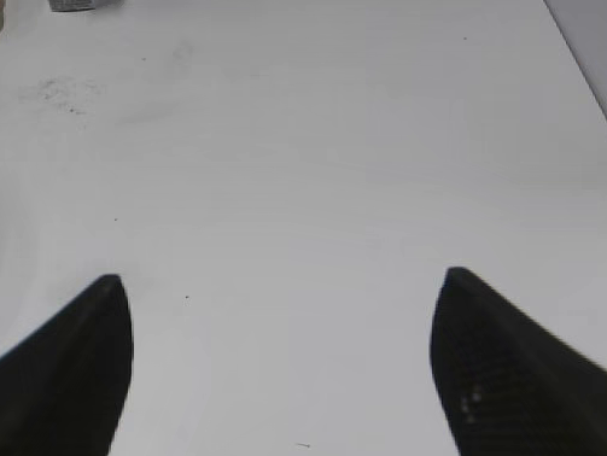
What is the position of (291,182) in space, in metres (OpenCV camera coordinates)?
(-0.008, -0.030, 0.393)

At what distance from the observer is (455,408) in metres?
0.113

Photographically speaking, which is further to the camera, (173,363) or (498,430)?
(173,363)

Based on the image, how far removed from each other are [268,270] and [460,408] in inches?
9.78

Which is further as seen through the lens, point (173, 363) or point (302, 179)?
point (302, 179)

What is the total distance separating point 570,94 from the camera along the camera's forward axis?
0.443 m

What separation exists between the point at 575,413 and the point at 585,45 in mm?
478

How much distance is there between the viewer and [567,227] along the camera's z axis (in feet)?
1.227

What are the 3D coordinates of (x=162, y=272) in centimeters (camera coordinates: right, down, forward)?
(-8.4, 2.6, 35.3)

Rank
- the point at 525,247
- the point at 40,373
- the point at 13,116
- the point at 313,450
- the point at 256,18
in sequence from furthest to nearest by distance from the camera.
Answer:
the point at 256,18, the point at 13,116, the point at 525,247, the point at 313,450, the point at 40,373

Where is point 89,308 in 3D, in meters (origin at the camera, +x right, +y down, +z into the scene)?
(-0.036, 0.014, 0.101)

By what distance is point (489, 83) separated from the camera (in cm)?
44.9

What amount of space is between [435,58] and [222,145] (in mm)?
185

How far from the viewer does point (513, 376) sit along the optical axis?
88 mm

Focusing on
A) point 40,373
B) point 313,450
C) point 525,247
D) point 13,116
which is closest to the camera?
point 40,373

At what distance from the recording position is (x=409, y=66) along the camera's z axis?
46.0 centimetres

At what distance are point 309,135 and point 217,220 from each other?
0.312 feet

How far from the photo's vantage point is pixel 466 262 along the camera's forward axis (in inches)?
14.08

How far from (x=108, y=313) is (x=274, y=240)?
26.2cm

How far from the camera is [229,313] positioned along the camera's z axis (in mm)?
337

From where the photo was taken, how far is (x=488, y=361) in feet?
0.317

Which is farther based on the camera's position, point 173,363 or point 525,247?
point 525,247

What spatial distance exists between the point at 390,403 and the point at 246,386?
2.91 inches
